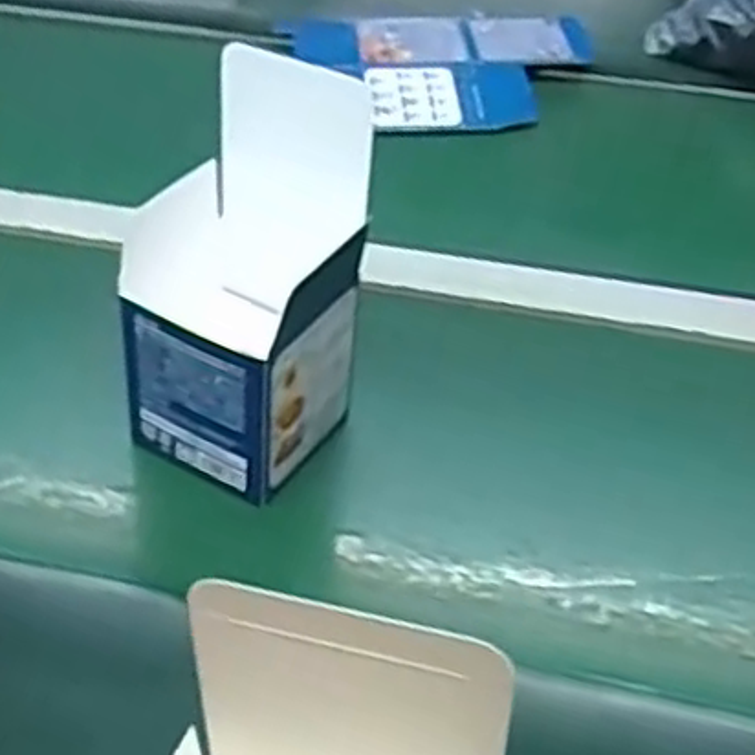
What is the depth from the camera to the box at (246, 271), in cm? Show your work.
Edge pixels: (267, 51), (222, 486)
Physical size across the line of sight: about 20.9 cm
Size in the image = sqrt((267 - 222)^2 + (486 - 51)^2) = 437 px
Focal length: about 1120 px
Distance = focal length * physical size / size in the image = 1120 * 20.9 / 437 = 53.6 cm
